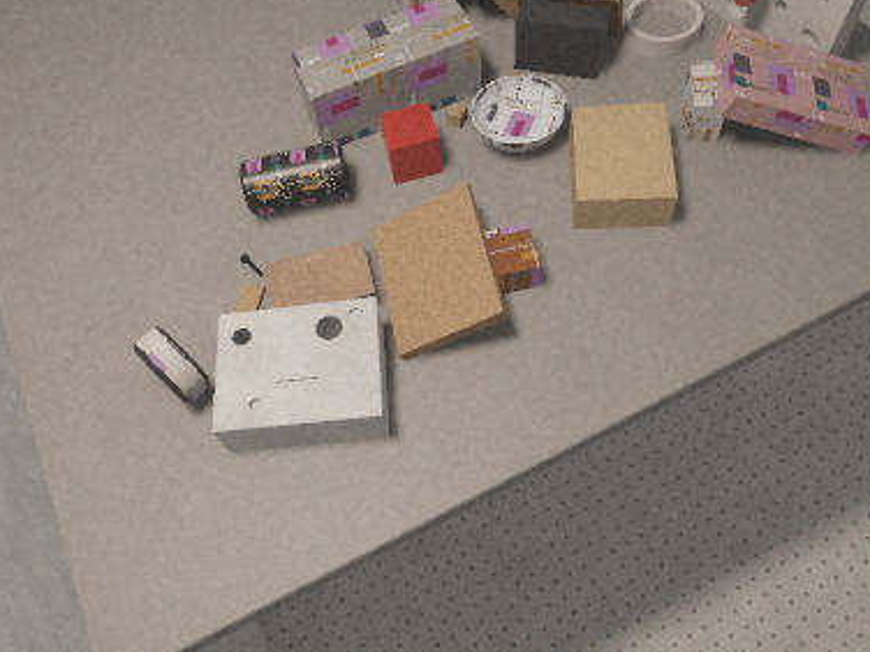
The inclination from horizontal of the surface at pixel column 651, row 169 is 0°.
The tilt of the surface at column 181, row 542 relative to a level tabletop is 0°.
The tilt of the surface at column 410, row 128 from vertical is 90°.
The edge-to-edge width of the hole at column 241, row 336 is 2 cm.
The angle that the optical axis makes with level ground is 59°.
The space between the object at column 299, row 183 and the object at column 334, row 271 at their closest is 7 cm.
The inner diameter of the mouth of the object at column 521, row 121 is 11 cm.
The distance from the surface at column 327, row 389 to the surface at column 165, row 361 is 16 cm.
